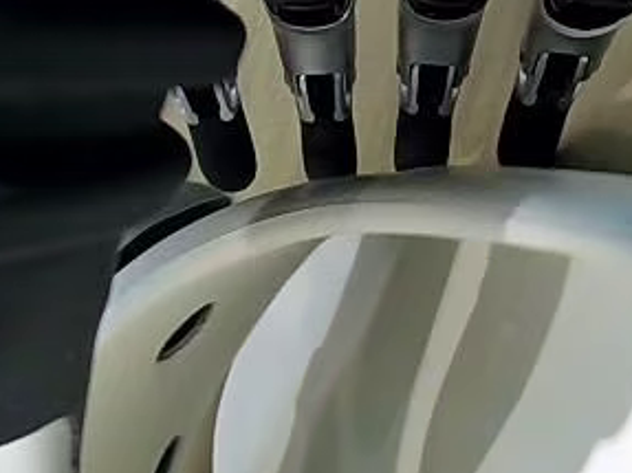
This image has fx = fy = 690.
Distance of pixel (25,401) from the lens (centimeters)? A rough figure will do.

Close to 6 centimeters.

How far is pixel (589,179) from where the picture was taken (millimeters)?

111 millimeters, roughly.

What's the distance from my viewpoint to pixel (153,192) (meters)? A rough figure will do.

Around 0.06 meters.

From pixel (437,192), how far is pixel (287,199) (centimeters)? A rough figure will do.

About 3 centimeters, straight-line.

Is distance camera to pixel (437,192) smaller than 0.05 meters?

no

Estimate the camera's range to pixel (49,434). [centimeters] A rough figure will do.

Approximately 7 centimeters.

